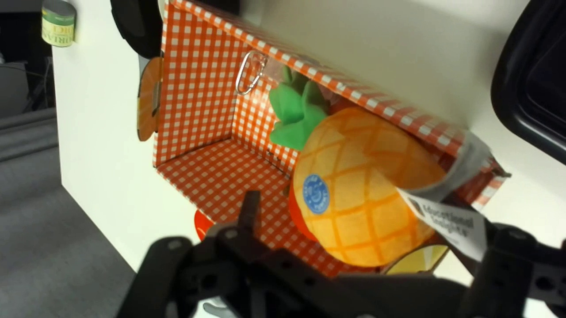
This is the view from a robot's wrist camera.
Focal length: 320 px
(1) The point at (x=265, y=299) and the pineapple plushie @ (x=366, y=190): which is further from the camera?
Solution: the pineapple plushie @ (x=366, y=190)
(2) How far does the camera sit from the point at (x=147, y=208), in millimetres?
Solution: 602 millimetres
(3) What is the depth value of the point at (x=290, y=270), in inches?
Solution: 3.5 inches
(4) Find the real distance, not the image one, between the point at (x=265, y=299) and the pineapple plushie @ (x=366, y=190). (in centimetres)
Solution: 8.0 centimetres
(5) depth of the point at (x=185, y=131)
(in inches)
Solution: 13.0 inches
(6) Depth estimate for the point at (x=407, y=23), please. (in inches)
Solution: 9.8 inches
